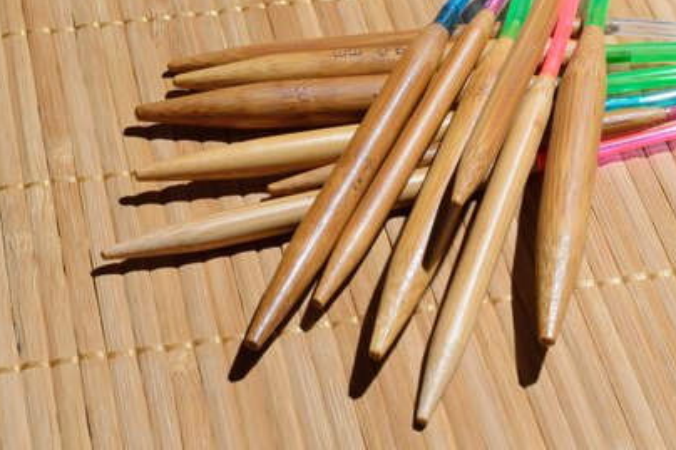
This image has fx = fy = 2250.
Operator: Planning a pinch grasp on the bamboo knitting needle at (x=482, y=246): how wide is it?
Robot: 10 millimetres
